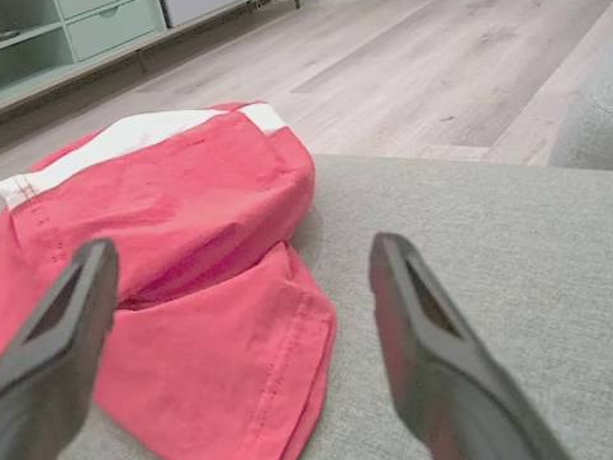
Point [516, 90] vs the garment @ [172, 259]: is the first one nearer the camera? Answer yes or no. No.
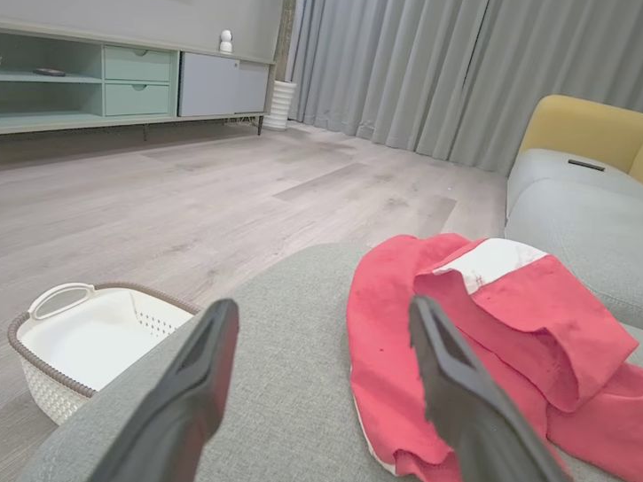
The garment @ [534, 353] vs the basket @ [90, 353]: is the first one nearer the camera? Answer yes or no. Yes.
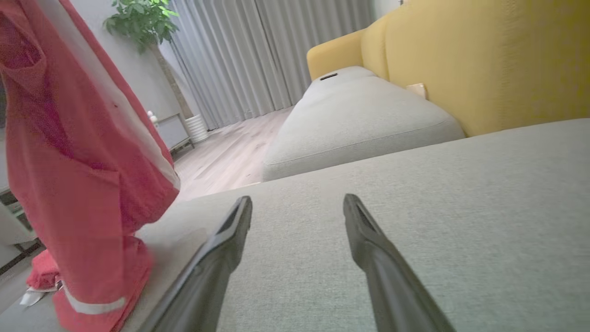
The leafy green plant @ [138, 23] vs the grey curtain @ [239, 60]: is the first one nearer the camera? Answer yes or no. Yes.
